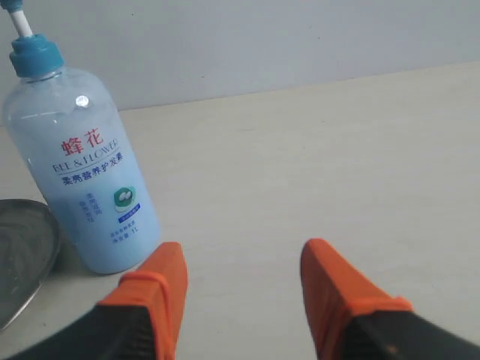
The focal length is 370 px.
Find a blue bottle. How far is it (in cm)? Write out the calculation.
Pixel: (83, 172)
Endpoints: (21, 157), (115, 107)
Apparent size = √((115 − 21)² + (157 − 107)²) = 106 px
Physical size ≈ 8.7 cm
Depth = focal length × physical size ÷ apparent size = 370 × 8.7 ÷ 106 = 30.4 cm
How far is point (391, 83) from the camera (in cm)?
63.9
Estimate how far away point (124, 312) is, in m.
0.08
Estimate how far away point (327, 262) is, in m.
0.10
